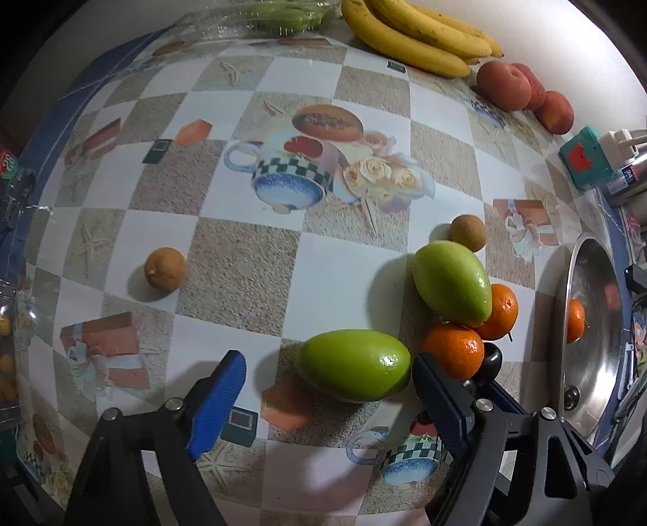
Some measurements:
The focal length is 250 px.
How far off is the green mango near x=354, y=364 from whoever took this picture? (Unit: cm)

Roughly 10.5 centimetres.

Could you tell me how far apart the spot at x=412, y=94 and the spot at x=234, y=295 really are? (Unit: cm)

I get 23.4 centimetres.

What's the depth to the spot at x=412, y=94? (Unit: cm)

It's about 17.6 centimetres away.

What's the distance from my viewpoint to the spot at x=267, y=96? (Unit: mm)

Its depth is about 157 millimetres.

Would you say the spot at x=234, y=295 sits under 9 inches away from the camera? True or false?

true

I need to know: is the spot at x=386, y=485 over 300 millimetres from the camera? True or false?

false

